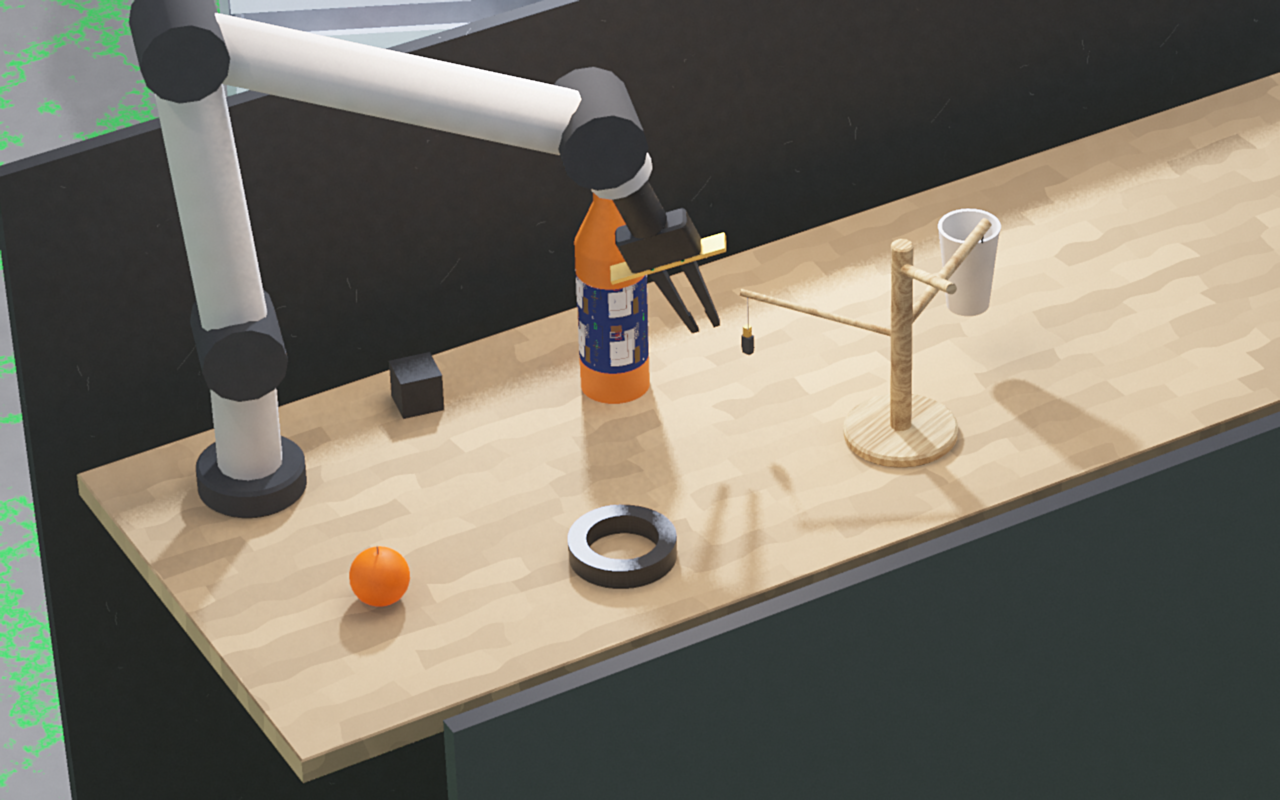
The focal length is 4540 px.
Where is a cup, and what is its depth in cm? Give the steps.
Location: (974, 265)
Edges: (969, 209), (969, 316)
Size in pixels = 316 - 209 = 107 px
Physical size ≈ 11.5 cm
Depth = focal length * physical size / size in pixels = 4540 * 11.5 / 107 = 487.9 cm
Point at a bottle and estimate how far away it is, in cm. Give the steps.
Location: (609, 313)
Edges: (577, 299), (647, 296)
Size in pixels = sqrt((647 - 577)^2 + (299 - 296)^2) = 70 px
Physical size ≈ 7.5 cm
Depth = focal length * physical size / size in pixels = 4540 * 7.5 / 70 = 486.4 cm
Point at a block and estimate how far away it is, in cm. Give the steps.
Location: (416, 385)
Edges: (410, 356), (422, 414)
Size in pixels = sqrt((422 - 410)^2 + (414 - 356)^2) = 59 px
Physical size ≈ 6.5 cm
Depth = focal length * physical size / size in pixels = 4540 * 6.5 / 59 = 500.2 cm
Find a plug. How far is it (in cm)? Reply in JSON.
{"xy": [747, 340], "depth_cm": 482.4}
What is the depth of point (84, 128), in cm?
697.6
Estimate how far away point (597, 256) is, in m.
4.814
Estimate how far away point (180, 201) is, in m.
4.576
